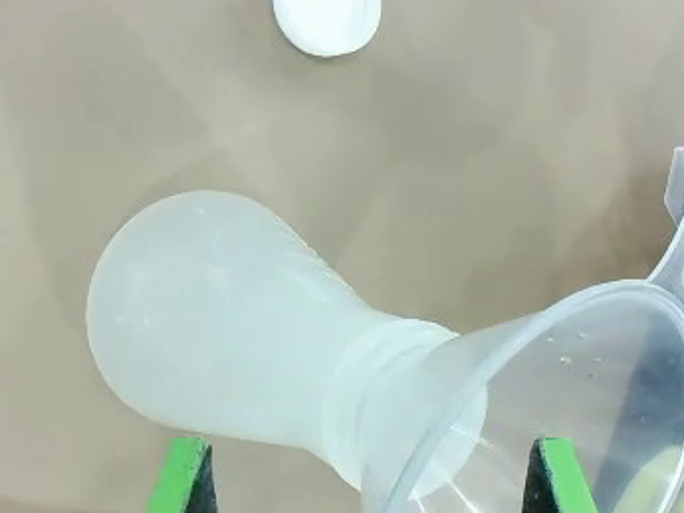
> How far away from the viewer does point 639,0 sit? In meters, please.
Point 639,0 sits 0.463 metres from the camera.
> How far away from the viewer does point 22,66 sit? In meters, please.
Point 22,66 sits 0.269 metres from the camera.
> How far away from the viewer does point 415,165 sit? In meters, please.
Point 415,165 sits 0.374 metres from the camera.
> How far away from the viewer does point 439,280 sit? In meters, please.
Point 439,280 sits 0.390 metres from the camera.
